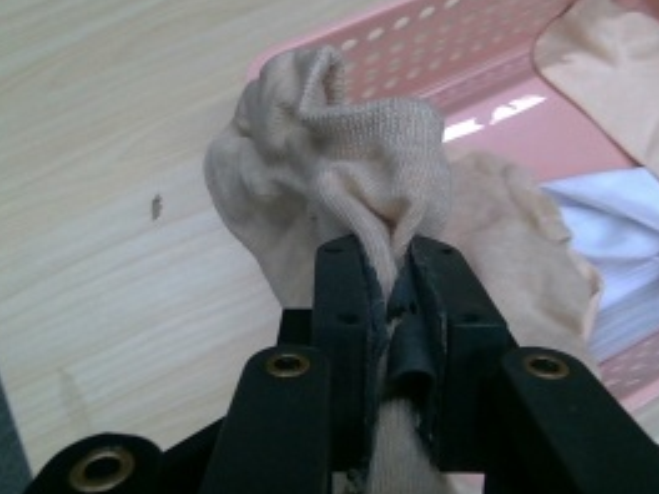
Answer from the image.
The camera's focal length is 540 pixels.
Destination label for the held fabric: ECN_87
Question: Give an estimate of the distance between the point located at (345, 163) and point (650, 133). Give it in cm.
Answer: 27.9 cm.

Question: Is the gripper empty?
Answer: No, the gripper is holding a piece of fabric.

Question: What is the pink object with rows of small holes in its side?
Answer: A plastic basket

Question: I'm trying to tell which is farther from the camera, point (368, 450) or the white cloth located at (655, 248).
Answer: The white cloth located at (655, 248).

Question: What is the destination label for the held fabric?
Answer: ECN_87

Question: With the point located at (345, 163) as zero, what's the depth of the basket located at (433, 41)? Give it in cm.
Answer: 17.1 cm.

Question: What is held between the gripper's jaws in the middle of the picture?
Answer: It is a piece of beige knitted fabric, possibly a sock.

